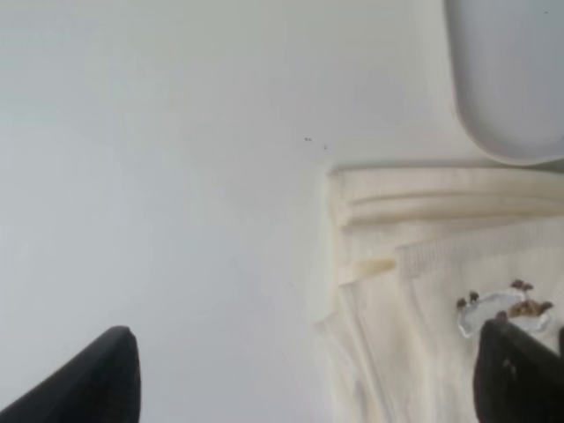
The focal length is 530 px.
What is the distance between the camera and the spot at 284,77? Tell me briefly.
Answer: Around 253 mm.
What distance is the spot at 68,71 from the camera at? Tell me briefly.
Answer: It's roughly 255 mm from the lens.
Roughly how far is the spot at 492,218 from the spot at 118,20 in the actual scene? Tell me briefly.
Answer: Straight line: 196 mm.
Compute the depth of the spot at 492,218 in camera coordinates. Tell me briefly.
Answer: 253 mm.
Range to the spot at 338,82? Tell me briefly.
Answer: Roughly 253 mm.
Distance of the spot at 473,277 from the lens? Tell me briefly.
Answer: Approximately 246 mm.
